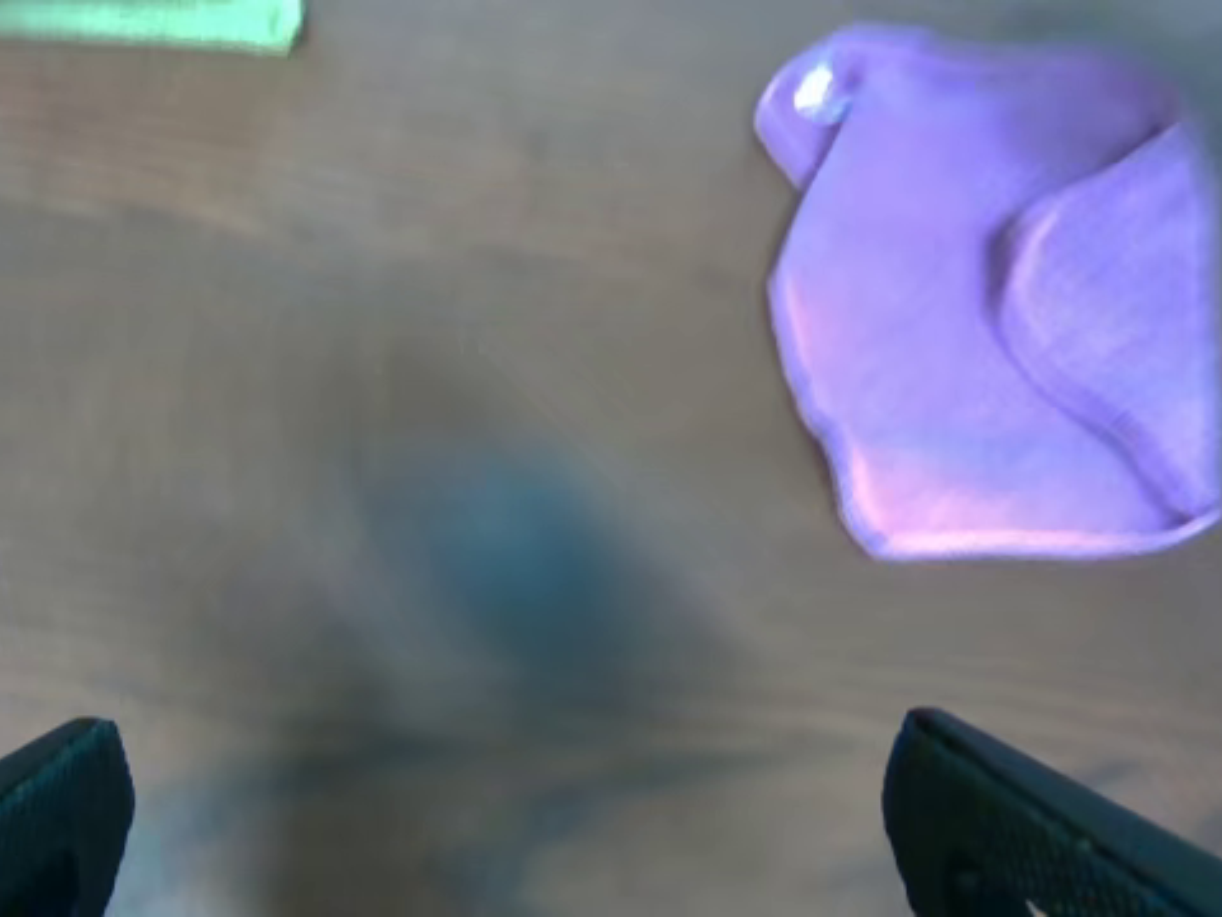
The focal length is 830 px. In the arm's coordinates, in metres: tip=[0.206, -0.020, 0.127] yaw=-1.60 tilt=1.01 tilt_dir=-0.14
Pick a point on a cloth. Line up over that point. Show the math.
Cloth: at (991, 284)
Spot straight below the gripper: (383, 865)
Gap right in the image: about 0.252 m
Gap up in the image: about 0.240 m
Image right, in the arm's axes = (cos(yaw), sin(yaw)) = (cos(-1.60), sin(-1.60)) = (-0.029, -1.000)
Image up, in the arm's axes = (-sin(yaw), cos(yaw)) = (1.000, -0.029)
Move = gap right * image right + gap up * image up = 0.252 * (-0.029, -1.000) + 0.240 * (1.000, -0.029) = (0.233, -0.259) m
Goal = tip + move = (0.206, -0.020) + (0.233, -0.259) = (0.439, -0.279) m
Distance to move = sqrt(0.233^2 + (-0.259)^2) = 0.348 m
Lined up already (within 0.02 m)? 0.348 >= 0.02, so no
